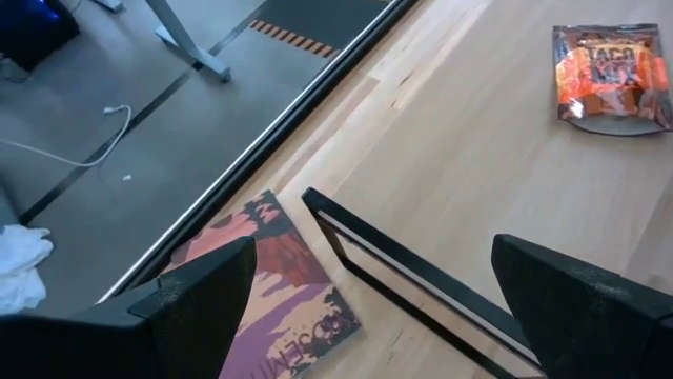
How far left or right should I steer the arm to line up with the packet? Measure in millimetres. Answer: 215 mm right
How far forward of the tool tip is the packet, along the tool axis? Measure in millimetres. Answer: ~207 mm
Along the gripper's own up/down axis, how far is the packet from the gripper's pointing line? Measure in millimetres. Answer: 65 mm up
